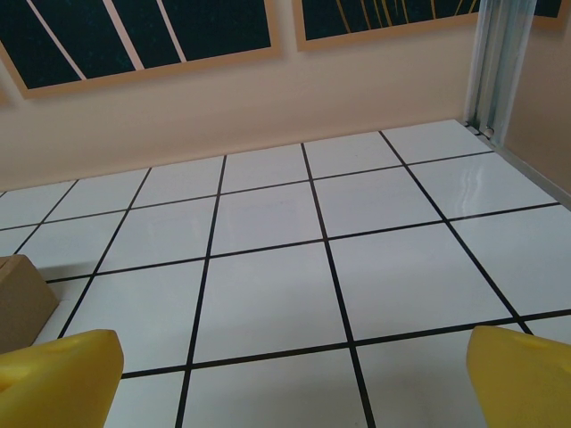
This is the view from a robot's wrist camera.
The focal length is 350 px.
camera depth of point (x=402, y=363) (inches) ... 7.7
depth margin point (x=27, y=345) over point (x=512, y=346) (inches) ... 6.5
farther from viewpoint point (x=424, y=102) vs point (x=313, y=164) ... point (x=424, y=102)
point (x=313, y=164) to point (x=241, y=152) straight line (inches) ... 4.2
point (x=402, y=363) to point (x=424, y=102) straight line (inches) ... 15.1
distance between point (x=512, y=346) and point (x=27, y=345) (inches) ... 11.3
